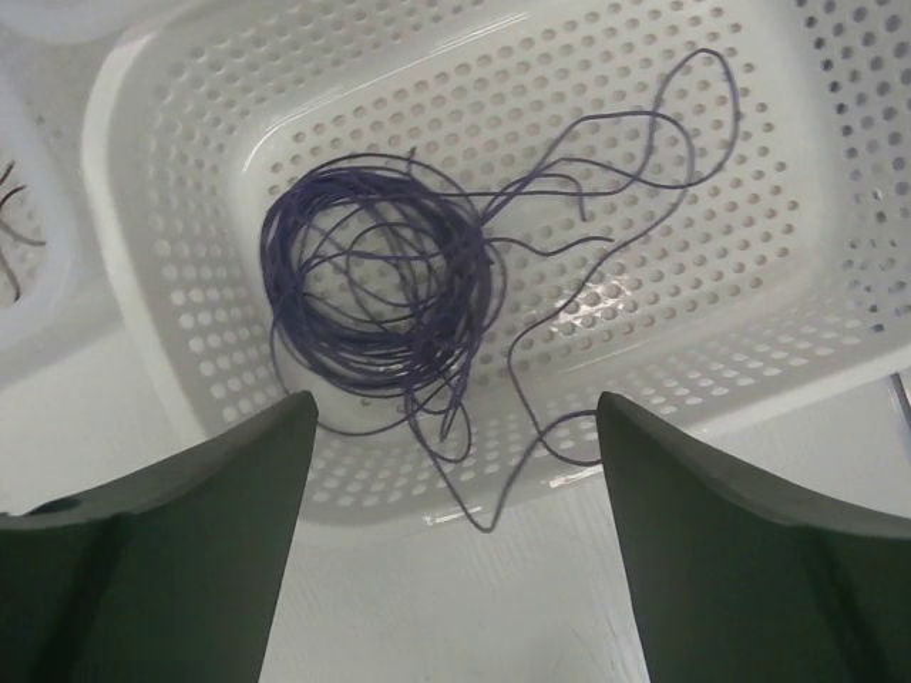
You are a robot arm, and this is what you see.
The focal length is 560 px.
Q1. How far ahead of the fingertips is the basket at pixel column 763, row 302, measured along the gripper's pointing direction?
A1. 12.4 cm

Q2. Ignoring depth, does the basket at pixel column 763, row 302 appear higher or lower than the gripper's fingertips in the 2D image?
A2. higher

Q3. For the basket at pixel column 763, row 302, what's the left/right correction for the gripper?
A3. 16.4 cm right

